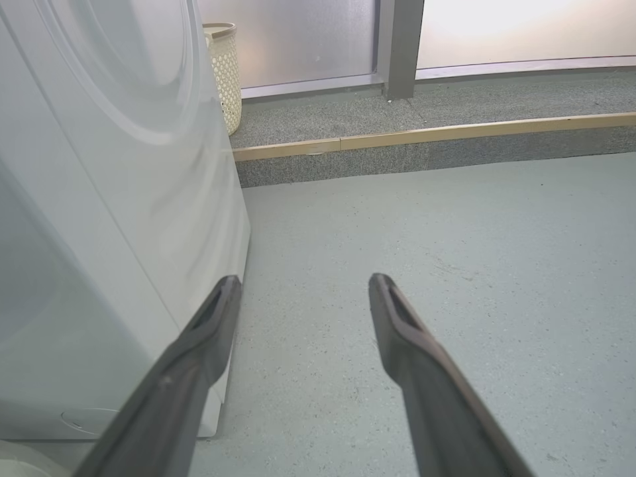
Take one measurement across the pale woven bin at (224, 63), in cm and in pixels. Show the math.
True size ≈ 26.1 cm
Opposite edges: (218, 23), (235, 129)
Apparent size = √((235 − 218)² + (129 − 23)²) = 107 px
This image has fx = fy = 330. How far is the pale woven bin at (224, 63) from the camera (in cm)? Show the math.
Distance = focal length × true size ÷ apparent size = 330 × 26.1 ÷ 107 = 80.5 cm
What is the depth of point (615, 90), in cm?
96.3
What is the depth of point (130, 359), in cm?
27.3
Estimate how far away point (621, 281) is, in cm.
58.6
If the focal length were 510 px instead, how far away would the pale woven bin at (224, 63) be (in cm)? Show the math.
Distance = focal length × true size ÷ apparent size = 510 × 26.1 ÷ 107 = 124.4 cm
